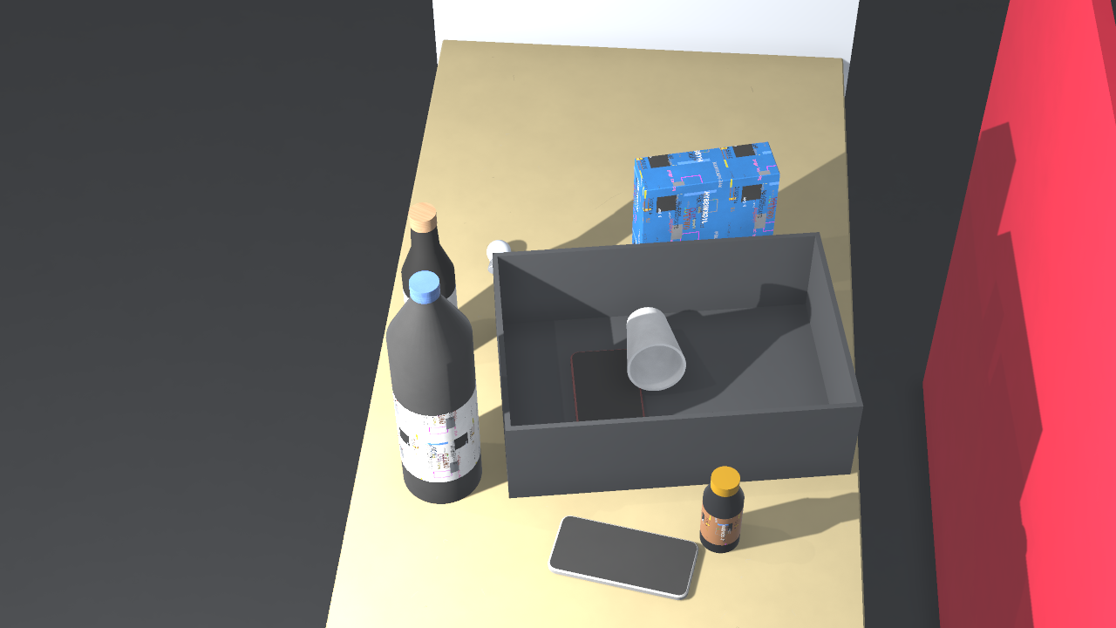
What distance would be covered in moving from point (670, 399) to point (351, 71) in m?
1.683

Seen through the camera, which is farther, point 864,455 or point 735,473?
point 864,455

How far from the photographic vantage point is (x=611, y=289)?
206.3 centimetres

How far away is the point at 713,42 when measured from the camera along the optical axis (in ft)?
7.932

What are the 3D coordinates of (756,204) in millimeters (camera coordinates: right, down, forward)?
(227, -125, 2003)

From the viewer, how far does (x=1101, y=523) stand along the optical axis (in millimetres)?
1710

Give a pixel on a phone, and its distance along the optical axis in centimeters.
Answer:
(623, 557), 186.2 centimeters

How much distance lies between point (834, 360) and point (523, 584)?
0.432 meters

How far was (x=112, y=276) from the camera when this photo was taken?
10.263 ft

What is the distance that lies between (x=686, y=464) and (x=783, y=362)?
0.218m

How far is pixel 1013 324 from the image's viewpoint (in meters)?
2.200

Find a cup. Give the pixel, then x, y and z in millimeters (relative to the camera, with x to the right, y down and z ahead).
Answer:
(652,351), at (111, 44, 2055)

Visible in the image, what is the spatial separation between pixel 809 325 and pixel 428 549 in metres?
0.540

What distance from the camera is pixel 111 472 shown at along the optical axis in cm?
283.8

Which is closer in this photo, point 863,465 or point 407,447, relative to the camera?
point 407,447

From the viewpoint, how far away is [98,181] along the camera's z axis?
10.802ft

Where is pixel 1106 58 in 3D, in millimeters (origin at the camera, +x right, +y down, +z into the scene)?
(568, -264, 1810)

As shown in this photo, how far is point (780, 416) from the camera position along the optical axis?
1856mm

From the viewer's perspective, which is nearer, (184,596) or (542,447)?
(542,447)
